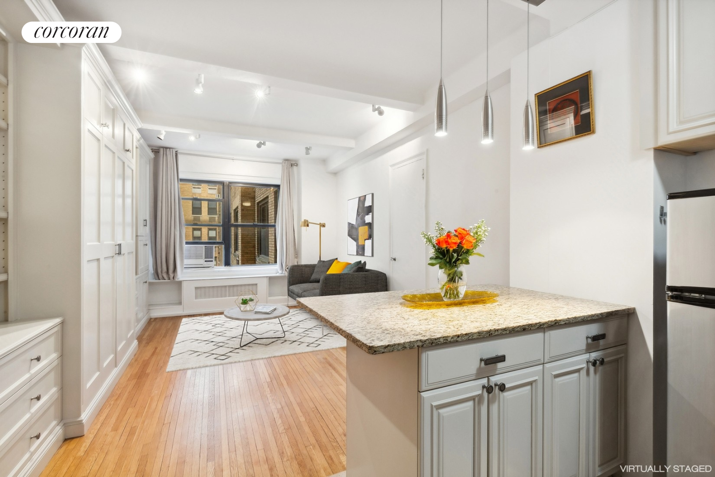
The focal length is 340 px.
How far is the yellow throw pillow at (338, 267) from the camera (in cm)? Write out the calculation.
Opposite edges: (326, 273), (351, 263)
Physical size ~ 41.6 cm
Size in pixels = sqrt((351 - 326)**2 + (273 - 263)**2) = 27 px
Distance from the camera = focal length * physical size / size in pixels = 340 * 41.6 / 27 = 523.9 cm
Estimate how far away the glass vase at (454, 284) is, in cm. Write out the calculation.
Opposite edges: (453, 268), (453, 300)
Physical size ~ 17.7 cm
Size in pixels = 300 - 268 = 32 px
Distance from the camera = focal length * physical size / size in pixels = 340 * 17.7 / 32 = 188.1 cm
